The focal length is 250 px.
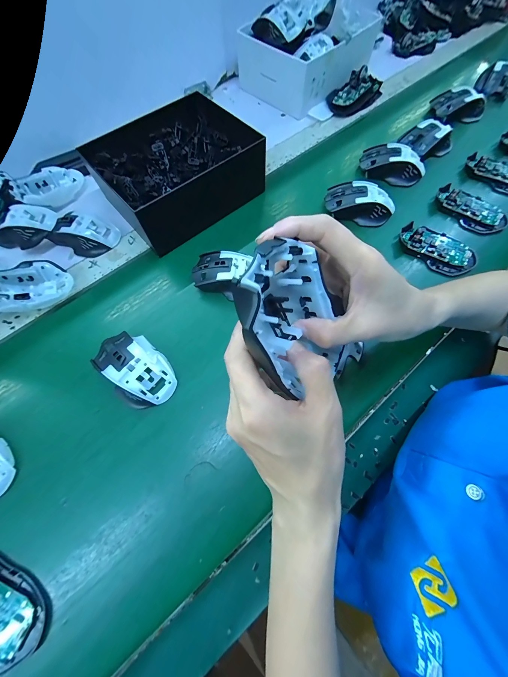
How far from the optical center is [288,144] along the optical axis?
49.5 cm

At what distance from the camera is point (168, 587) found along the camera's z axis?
0.822ft

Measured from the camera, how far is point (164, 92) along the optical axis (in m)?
0.62

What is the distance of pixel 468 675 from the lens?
0.13 metres

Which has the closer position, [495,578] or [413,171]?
[495,578]

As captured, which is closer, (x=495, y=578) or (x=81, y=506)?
(x=495, y=578)

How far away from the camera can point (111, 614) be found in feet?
0.79

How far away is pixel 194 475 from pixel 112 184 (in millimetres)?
418

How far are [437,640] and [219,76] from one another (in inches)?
36.49

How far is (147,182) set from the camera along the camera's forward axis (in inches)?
15.71

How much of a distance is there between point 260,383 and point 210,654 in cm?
27.9

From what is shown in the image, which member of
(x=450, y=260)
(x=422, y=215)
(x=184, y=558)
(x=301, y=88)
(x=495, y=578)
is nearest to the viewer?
(x=495, y=578)

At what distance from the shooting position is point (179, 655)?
0.23 metres

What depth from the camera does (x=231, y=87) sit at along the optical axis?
578mm

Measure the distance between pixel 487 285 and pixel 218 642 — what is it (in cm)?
44.1

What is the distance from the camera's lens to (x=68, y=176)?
0.45 m

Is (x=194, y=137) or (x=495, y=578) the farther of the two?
(x=194, y=137)

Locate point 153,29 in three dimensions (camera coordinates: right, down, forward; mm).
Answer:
(-215, -659, 528)

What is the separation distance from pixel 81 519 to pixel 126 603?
9.4 centimetres

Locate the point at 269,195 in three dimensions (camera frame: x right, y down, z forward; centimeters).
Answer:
(3.0, -26.8, 46.5)

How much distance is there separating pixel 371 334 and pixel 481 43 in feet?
3.29

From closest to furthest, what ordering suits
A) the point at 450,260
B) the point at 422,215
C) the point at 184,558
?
1. the point at 184,558
2. the point at 450,260
3. the point at 422,215

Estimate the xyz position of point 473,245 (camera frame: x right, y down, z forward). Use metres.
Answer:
(0.346, -0.146, 0.390)
